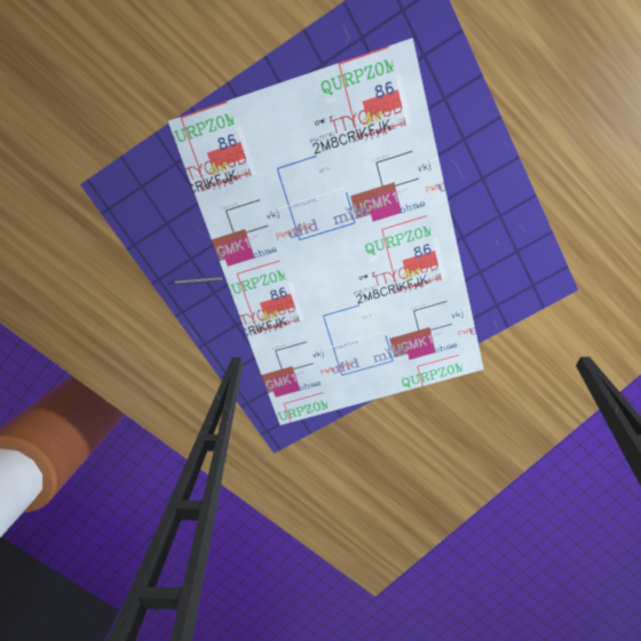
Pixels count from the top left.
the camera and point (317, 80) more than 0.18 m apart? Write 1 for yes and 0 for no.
1
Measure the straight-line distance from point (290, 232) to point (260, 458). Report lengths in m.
My estimate is 0.234 m.
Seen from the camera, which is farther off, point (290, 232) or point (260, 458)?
I think point (260, 458).
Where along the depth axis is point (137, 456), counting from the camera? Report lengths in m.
Estimated at 1.318 m.
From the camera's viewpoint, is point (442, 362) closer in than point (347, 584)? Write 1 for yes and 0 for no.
1
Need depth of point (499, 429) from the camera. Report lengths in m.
It's about 0.444 m away.
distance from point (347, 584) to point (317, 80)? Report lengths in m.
I get 1.545 m.
